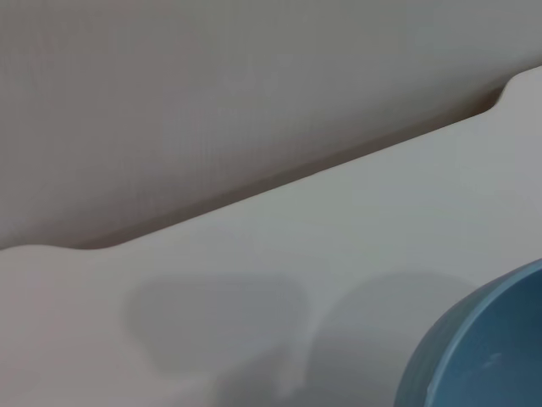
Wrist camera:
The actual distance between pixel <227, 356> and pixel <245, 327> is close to 19 mm.
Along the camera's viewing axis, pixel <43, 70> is 248 mm out.
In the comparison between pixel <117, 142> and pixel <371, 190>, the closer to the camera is pixel <117, 142>.
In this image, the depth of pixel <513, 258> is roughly 331 mm.
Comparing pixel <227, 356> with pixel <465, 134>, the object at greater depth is pixel <465, 134>.
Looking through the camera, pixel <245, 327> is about 293 mm away.
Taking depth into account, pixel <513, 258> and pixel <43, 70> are 293 mm apart.
